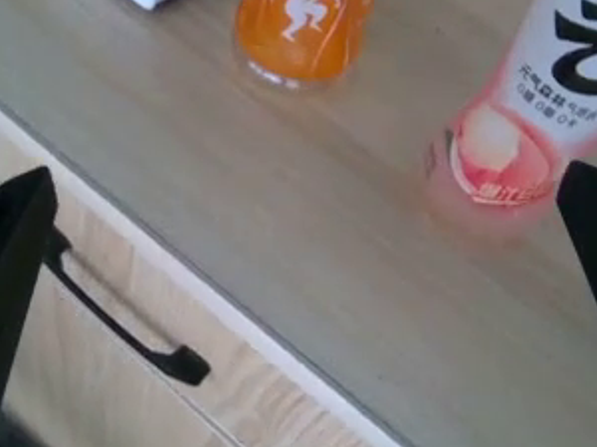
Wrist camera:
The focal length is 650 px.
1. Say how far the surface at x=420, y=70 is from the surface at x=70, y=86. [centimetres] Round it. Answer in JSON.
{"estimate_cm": 21}
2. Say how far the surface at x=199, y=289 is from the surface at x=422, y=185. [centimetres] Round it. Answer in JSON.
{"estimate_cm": 14}
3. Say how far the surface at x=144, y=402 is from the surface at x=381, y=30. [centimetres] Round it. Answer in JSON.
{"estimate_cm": 32}
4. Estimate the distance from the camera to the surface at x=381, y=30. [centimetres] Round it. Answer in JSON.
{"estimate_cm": 42}
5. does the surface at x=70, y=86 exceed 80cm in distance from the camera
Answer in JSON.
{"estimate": false}
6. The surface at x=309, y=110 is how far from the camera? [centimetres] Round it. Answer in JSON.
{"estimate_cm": 38}
